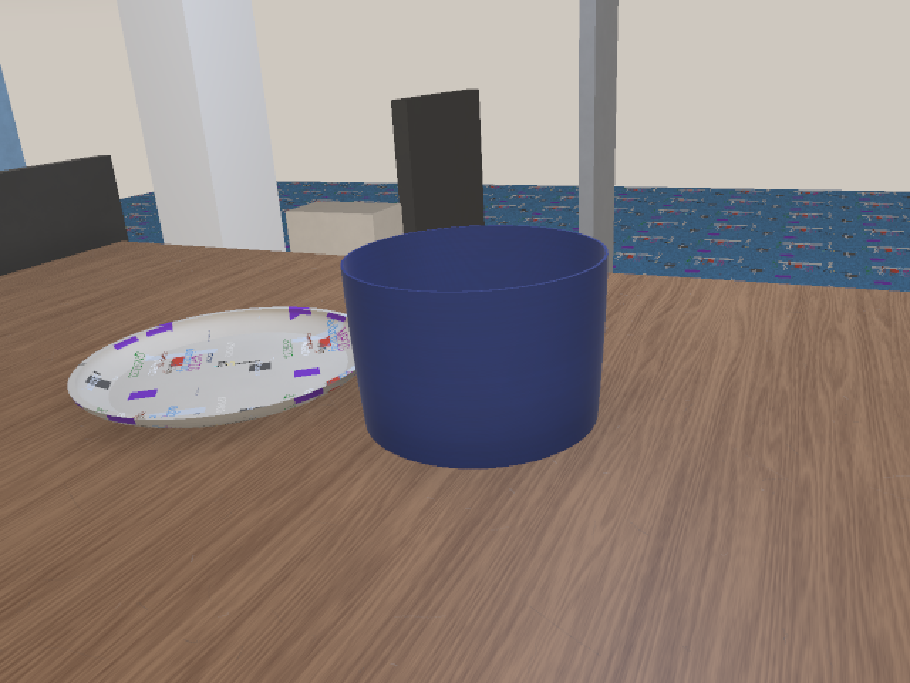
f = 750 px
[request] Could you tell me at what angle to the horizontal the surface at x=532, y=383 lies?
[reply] 87 deg
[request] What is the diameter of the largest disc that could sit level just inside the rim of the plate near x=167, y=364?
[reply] 21.1 cm
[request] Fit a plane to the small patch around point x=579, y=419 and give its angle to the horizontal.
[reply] 86 deg
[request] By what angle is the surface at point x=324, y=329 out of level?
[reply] 30 deg
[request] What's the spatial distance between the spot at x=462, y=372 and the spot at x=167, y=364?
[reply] 29.7 cm
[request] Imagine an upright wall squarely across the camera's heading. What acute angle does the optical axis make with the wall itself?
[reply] 69 deg
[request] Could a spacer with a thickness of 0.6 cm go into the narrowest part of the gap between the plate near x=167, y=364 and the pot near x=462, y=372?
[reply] yes
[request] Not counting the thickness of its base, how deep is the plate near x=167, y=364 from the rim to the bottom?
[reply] 1.5 cm
